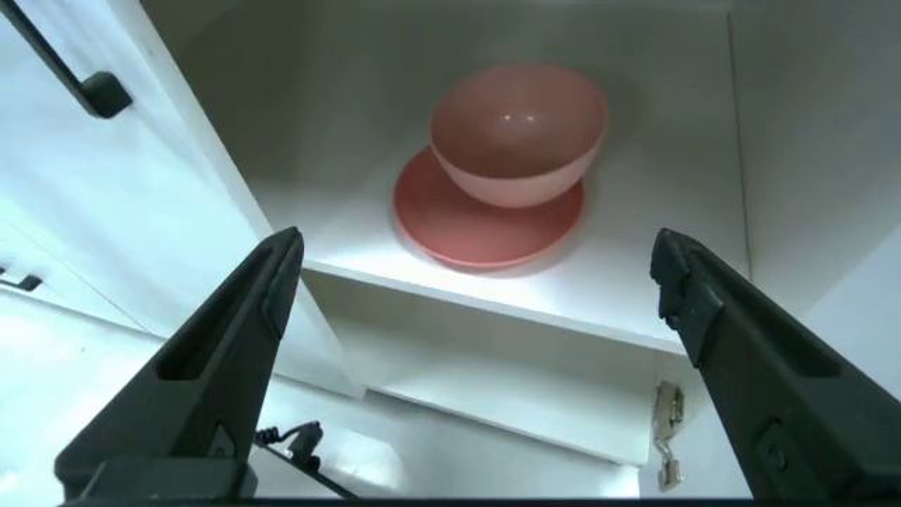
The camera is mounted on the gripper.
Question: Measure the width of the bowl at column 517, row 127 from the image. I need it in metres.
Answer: 0.138 metres

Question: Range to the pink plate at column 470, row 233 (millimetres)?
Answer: 386 millimetres

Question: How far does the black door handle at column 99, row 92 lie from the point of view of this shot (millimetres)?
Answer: 261 millimetres

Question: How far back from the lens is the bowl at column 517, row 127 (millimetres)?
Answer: 421 millimetres

